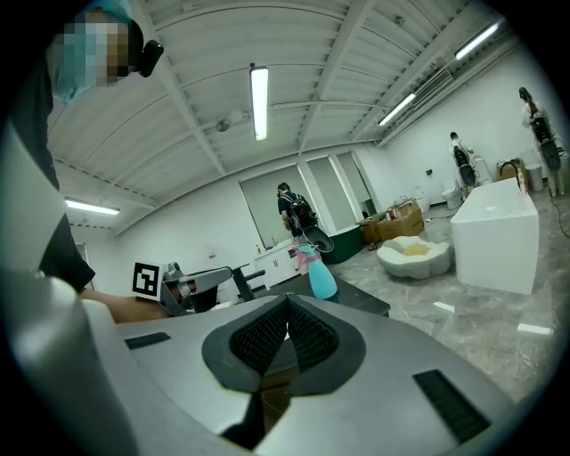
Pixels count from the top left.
For the spot at (232, 228) versus the bottle at (320, 272), closer to the camera is the bottle at (320, 272).
For the spot at (232, 168) versus the spot at (402, 213), closer to the camera is the spot at (402, 213).
For the spot at (306, 169) versus the spot at (301, 135), closer to the camera is the spot at (301, 135).
For the spot at (310, 168) versus the spot at (184, 269), closer to the camera is the spot at (184, 269).
Measured in 3D, the distance from the spot at (301, 135) to the bottle at (320, 272) is 3.14 metres.
Measured in 3D, the distance from the spot at (232, 168) to the spot at (184, 269) is 2.56 metres.
